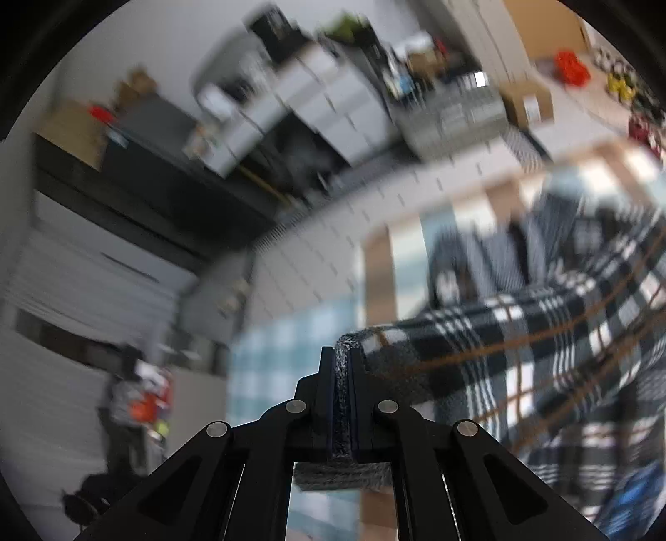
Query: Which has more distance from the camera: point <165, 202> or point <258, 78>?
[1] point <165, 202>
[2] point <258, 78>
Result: 1
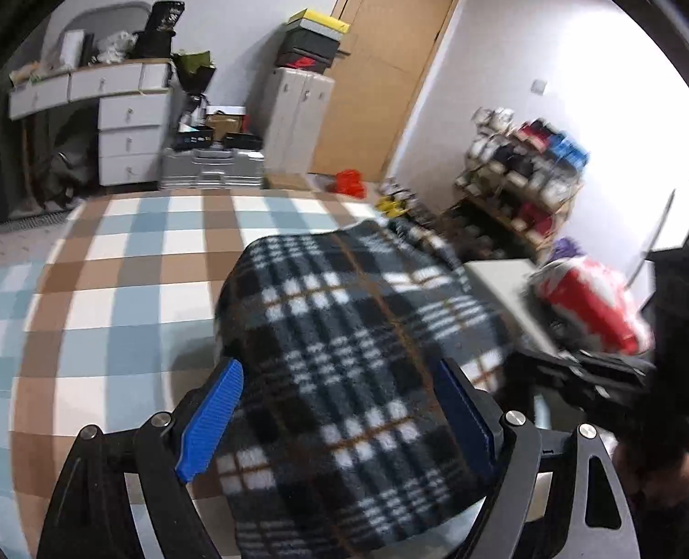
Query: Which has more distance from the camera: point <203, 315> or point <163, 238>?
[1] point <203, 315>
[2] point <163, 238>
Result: 2
